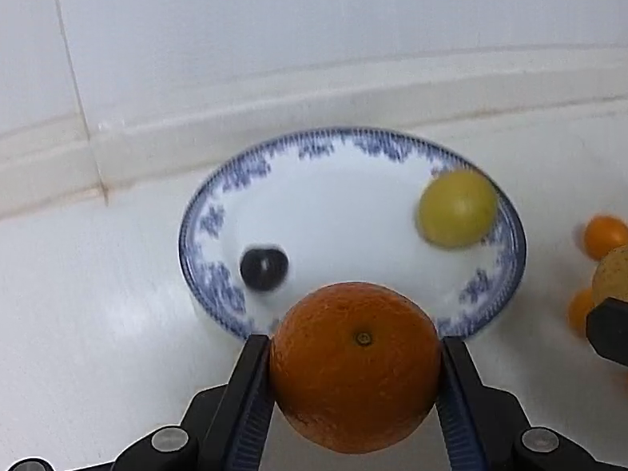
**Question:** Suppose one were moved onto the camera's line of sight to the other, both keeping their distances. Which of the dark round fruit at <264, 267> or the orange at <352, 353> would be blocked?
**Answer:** the dark round fruit

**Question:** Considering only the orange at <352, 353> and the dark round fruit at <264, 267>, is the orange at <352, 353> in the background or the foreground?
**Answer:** the foreground

